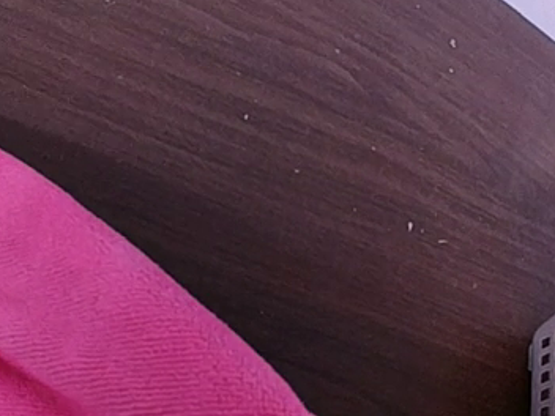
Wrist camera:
Does pixel (353, 314) sit beyond the 0.13 m mark from the camera? True or false?
true

Compare the depth of pixel (254, 410) and pixel (536, 356); which is closer to the camera?
pixel (254, 410)

I want to know how far pixel (513, 293) is from the camera. I need it in m. Just the number.
0.305

What is the Euclidean distance between pixel (353, 314) and pixel (189, 148) (m)? Just the number.
0.110

which one is more distant pixel (453, 341) or pixel (390, 19)
pixel (390, 19)

Checking: how far is pixel (189, 148) from my camera right now (m)? Just the number.
0.248

Please estimate how far pixel (254, 410) lies from pixel (390, 19). I need it in m. Just the number.
0.321

Next, the distance between pixel (536, 356) and pixel (513, 293). I need it in m. Just the number.
0.046

